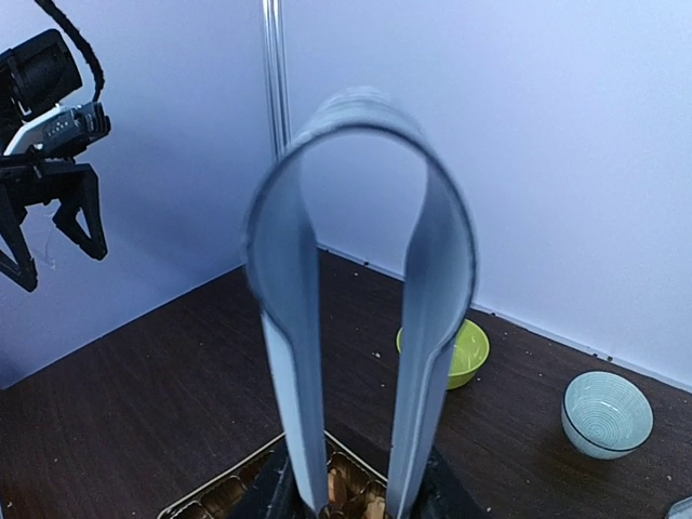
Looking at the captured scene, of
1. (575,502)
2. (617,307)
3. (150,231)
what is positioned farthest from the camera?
(150,231)

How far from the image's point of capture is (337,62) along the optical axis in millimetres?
592

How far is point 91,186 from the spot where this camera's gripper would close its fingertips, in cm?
31.9

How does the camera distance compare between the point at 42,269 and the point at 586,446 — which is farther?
the point at 42,269

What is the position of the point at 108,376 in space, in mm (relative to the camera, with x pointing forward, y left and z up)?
(432, 352, -173)

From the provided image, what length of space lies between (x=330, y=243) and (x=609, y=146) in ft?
1.863

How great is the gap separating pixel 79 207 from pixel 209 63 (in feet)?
1.426

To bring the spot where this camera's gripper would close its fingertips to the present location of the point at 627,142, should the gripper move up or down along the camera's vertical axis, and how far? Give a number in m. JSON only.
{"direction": "up", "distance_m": 0.195}

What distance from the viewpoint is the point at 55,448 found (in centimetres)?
31.2

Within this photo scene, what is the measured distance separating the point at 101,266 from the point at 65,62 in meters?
0.398

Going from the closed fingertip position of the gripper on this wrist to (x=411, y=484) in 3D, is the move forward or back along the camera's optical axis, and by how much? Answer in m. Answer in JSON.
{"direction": "back", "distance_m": 0.031}

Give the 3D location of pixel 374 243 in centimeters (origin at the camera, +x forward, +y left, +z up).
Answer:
(70.0, -4.4, 2.5)

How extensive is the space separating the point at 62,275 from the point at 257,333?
350 mm

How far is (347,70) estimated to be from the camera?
0.586 m

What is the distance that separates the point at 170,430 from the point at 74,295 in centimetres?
31.9

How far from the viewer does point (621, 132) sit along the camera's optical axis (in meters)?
0.347

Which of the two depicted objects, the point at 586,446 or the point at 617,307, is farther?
the point at 617,307

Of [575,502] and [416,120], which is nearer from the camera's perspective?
[575,502]

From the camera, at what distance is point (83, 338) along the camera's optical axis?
1.715 ft

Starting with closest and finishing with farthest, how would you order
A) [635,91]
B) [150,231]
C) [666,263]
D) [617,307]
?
1. [635,91]
2. [666,263]
3. [617,307]
4. [150,231]

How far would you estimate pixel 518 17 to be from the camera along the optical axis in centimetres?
37.4

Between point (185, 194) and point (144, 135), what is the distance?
138 millimetres

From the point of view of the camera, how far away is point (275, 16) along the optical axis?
0.622 meters

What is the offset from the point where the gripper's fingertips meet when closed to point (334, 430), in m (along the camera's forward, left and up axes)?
(0.283, 0.020, -0.138)

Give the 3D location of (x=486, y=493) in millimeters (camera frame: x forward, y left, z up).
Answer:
(292, -132, -232)

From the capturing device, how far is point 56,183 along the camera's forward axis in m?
0.241

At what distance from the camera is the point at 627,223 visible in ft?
1.246
